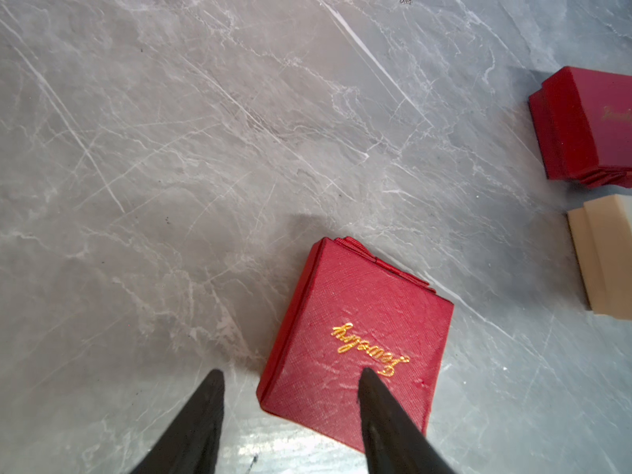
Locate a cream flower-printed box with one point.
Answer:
[627,262]

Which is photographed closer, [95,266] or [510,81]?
[95,266]

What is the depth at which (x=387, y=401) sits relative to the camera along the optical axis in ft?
0.267

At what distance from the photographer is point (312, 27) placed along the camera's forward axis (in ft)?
0.699

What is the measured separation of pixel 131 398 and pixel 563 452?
29.2 centimetres

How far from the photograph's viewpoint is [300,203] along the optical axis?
18.3cm

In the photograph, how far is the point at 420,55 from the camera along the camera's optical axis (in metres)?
0.242

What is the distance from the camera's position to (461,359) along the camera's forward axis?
0.198 m

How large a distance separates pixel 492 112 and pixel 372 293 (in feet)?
0.701

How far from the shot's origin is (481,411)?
0.196 meters

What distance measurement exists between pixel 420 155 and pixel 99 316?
24.1 cm

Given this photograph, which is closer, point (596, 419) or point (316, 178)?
point (316, 178)

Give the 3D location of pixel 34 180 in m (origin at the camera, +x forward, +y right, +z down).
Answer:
(0.137, -0.161, -0.030)

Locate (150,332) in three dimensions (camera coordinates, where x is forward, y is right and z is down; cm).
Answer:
(14.2, -9.3, 5.0)

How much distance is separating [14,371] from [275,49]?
245mm

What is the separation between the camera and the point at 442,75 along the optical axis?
245 millimetres

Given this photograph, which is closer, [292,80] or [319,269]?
[319,269]

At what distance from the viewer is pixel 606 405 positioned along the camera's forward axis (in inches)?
9.01

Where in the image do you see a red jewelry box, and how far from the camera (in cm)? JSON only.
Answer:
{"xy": [357, 341], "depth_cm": 14.2}
